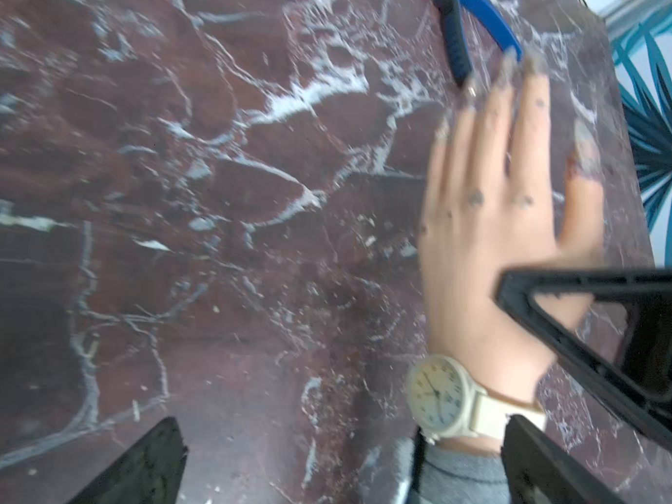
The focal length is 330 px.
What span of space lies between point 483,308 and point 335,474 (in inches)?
5.39

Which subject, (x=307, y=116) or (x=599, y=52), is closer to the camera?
(x=307, y=116)

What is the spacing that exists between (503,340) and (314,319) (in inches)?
4.47

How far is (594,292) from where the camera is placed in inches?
5.37

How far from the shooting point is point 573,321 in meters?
0.151

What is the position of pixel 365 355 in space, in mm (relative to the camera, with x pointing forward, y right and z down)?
(233, 21, 68)

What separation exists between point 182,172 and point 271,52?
0.110 meters

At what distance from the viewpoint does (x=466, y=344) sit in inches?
6.36

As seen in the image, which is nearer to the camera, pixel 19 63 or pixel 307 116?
pixel 19 63

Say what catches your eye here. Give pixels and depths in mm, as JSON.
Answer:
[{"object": "watch", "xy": [437, 397], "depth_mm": 161}]

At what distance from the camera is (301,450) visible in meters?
0.202

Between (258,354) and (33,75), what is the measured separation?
0.600 ft

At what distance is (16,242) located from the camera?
0.514 feet

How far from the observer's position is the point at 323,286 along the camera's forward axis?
0.741 ft

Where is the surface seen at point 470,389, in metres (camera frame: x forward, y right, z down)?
(0.153, 0.063, 0.060)

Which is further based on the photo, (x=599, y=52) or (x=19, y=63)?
(x=599, y=52)

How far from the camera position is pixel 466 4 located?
0.349m

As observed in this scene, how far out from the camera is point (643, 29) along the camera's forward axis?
54.5 cm
